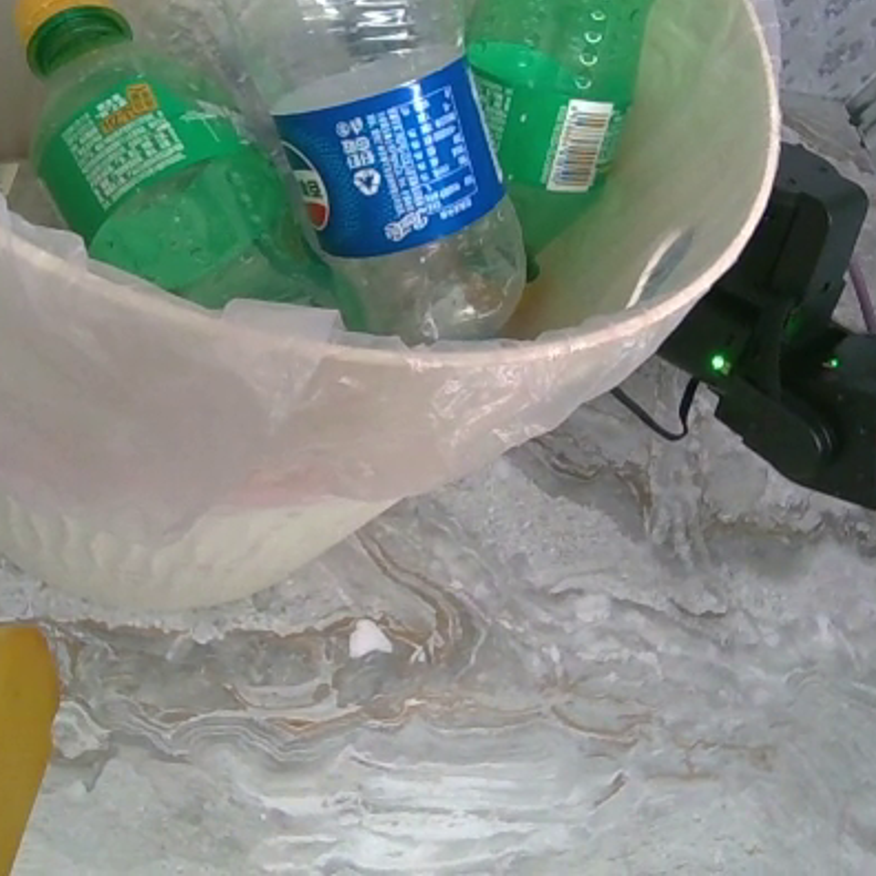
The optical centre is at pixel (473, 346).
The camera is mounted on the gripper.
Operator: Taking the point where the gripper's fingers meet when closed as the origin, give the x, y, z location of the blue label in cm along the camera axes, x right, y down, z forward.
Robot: (-2.1, -8.1, 13.1)
